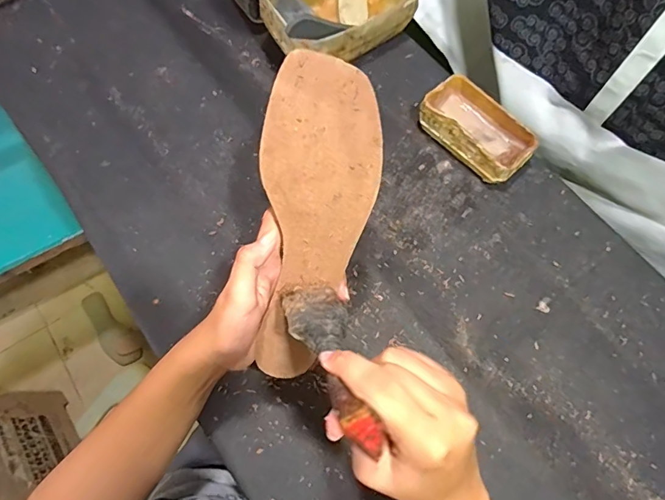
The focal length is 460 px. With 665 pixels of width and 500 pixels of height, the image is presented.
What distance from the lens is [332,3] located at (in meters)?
0.606

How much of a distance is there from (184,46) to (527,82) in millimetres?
472

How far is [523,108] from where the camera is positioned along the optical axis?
688 mm

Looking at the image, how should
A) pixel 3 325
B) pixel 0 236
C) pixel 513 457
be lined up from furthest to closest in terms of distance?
pixel 3 325 > pixel 0 236 > pixel 513 457

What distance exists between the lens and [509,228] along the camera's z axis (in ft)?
1.682

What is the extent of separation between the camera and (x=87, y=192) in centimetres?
52.2

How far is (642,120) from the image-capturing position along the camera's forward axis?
1.882 feet

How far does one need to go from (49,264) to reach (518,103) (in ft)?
3.484

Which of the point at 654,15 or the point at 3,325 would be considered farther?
the point at 3,325

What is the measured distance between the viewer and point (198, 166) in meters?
0.529

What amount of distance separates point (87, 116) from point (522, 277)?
1.735 feet

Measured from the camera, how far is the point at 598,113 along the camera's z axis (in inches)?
23.79

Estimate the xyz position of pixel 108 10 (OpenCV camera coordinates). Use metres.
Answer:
(-0.283, -0.301, 0.585)

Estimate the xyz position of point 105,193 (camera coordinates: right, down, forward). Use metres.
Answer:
(-0.254, -0.063, 0.520)

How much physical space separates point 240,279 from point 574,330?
362 millimetres

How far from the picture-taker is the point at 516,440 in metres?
0.440

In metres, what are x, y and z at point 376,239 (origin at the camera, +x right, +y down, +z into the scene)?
(0.050, -0.011, 0.522)

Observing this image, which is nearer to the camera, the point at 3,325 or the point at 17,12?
the point at 17,12

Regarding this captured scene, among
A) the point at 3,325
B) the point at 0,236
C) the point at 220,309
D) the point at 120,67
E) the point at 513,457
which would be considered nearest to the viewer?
the point at 220,309

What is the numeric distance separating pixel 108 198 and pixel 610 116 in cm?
62.1

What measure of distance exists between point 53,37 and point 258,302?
491 mm

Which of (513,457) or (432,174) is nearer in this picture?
(513,457)

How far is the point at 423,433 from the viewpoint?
0.230m
